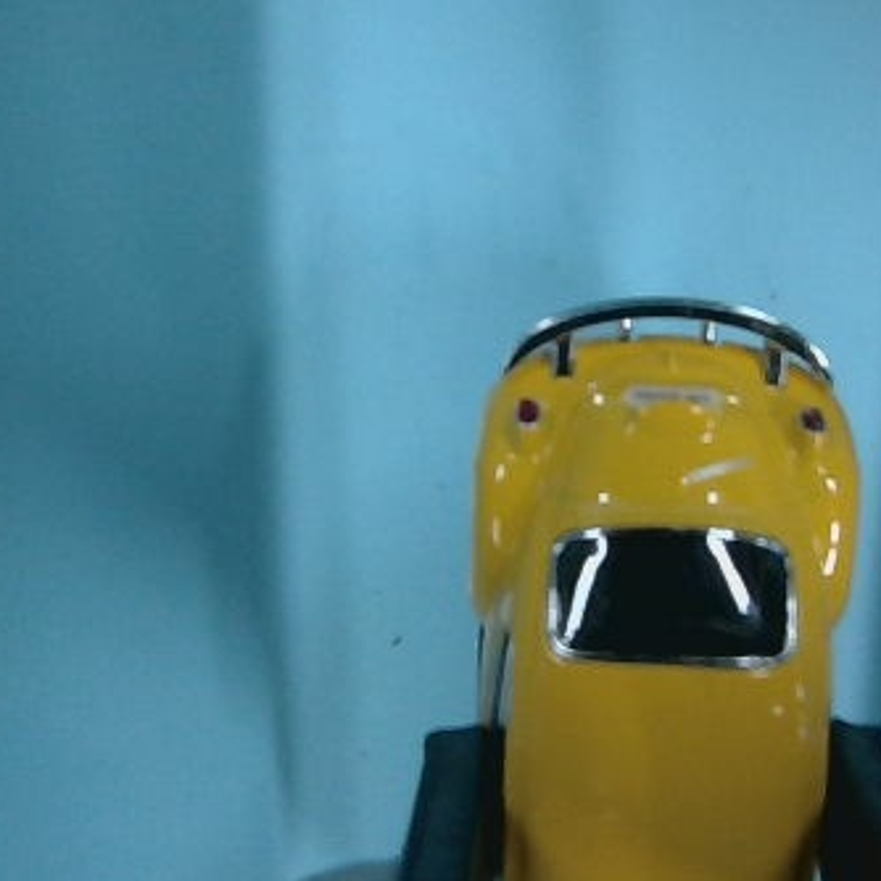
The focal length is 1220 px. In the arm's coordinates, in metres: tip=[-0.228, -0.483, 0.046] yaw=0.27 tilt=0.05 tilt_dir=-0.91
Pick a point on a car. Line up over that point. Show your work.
Car: at (666, 470)
Where the gripper would land: (654, 808)
Offset right in the picture ~ 0.002 m
Offset up in the picture ~ 0.047 m
Picture right, in the arm's axes = (cos(yaw), sin(yaw)) = (cos(0.27), sin(0.27)) = (0.964, 0.267)
Picture up, in the arm's axes = (-sin(yaw), cos(yaw)) = (-0.267, 0.964)
Move = offset right * picture right + offset up * picture up = 0.002 * (0.964, 0.267) + 0.047 * (-0.267, 0.964) = (-0.011, 0.046) m
Target = tip + move = (-0.228, -0.483) + (-0.011, 0.046) = (-0.239, -0.437) m
Distance to move = sqrt((-0.011)**2 + 0.046**2) = 0.047 m
Lined up before moving (within 0.02 m)? 0.047 >= 0.02, so no
